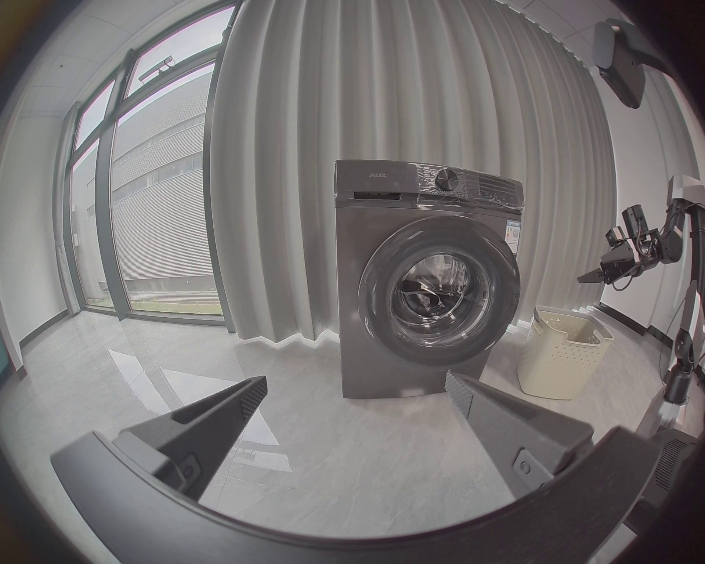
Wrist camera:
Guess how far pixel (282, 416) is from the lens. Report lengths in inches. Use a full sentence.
Pixel (282, 416) is at a depth of 24.3 inches.
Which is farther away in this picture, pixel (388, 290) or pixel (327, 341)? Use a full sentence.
Between pixel (388, 290) and pixel (327, 341), the object deeper in the scene is pixel (327, 341).
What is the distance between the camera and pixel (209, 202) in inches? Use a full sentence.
Seen from the camera, pixel (209, 202) lies at a depth of 33.6 inches.
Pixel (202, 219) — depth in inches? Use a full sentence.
In camera coordinates, pixel (202, 219) has a depth of 41.0 inches.
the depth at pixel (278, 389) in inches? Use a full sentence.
The picture puts pixel (278, 389) at a depth of 29.5 inches.
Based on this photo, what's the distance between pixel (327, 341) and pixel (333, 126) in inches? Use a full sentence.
The real-world distance between pixel (327, 341) and pixel (333, 126) is approximately 44.7 inches.
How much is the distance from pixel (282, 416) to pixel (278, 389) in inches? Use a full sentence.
The segment joining pixel (282, 416) and pixel (278, 389) has a length of 5.9 inches.
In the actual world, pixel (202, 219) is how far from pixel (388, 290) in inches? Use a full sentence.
The vector from pixel (202, 219) to pixel (388, 290) has a length of 50.9 inches.
